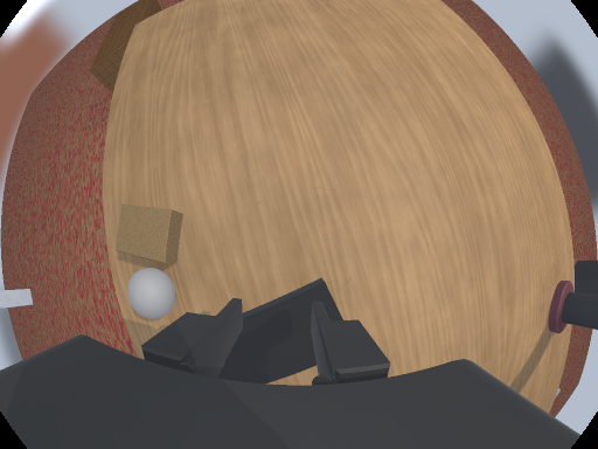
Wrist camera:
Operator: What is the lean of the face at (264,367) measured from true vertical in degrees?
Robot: 90
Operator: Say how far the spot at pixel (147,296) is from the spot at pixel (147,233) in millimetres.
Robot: 54
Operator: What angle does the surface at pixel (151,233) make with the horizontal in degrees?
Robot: 0
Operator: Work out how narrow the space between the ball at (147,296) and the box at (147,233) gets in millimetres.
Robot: 6
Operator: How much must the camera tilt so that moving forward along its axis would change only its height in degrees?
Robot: 7
